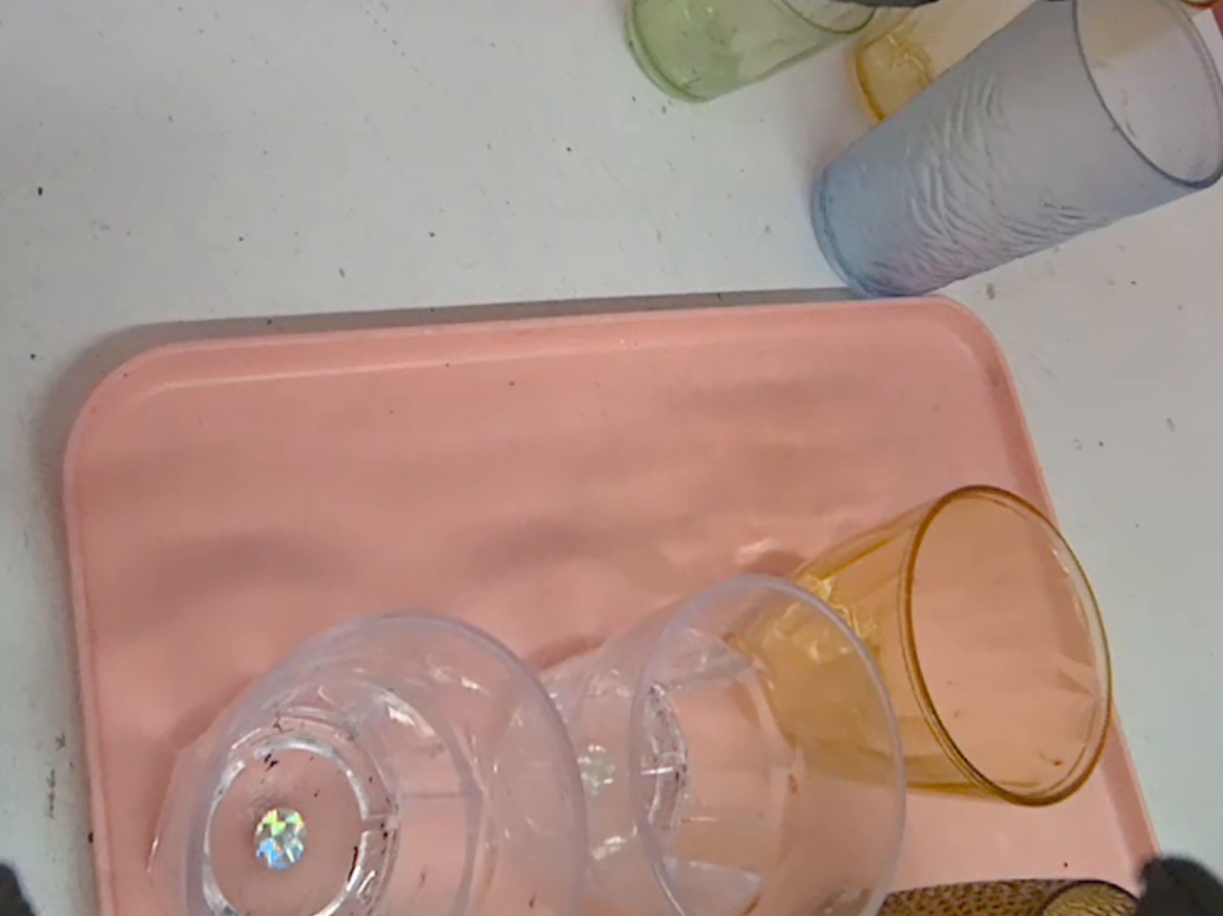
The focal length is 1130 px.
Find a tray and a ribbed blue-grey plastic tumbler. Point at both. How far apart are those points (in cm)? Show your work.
Tray: at (521, 476), depth ~ 36.3 cm
Ribbed blue-grey plastic tumbler: at (1079, 121), depth ~ 36.8 cm
Offset in the image plane ~ 21.1 cm
Depth offset = 36.8 - 36.3 = 0.5 cm
Straight-line distance = sqrt(offset in the image plane**2 + depth offset**2) = sqrt(21.1**2 + 0.5**2) = 21.1 cm
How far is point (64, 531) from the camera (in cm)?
29.2
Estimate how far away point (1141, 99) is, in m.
0.423
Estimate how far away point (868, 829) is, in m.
0.289
